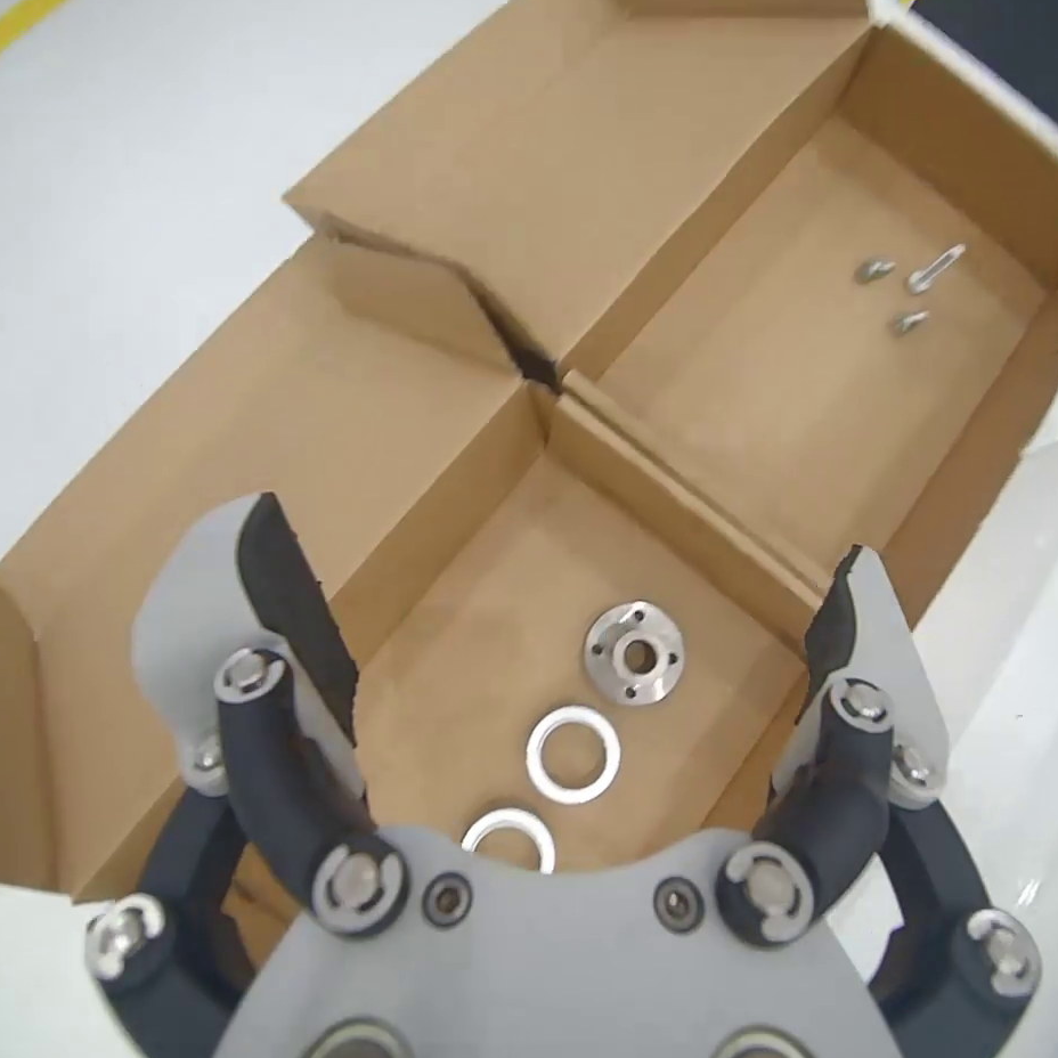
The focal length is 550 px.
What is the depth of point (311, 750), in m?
0.073
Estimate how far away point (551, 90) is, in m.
0.394
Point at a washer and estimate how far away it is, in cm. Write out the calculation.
Location: (633, 645)
Endpoints: (605, 612), (665, 695)
Apparent size = sqrt((665 - 605)^2 + (695 - 612)^2) = 102 px
Actual size: about 5.6 cm
Depth = focal length * actual size / apparent size = 550 * 5.6 / 102 = 30.2 cm
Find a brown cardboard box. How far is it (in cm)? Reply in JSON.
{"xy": [649, 177], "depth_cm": 29.9}
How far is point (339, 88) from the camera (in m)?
1.119
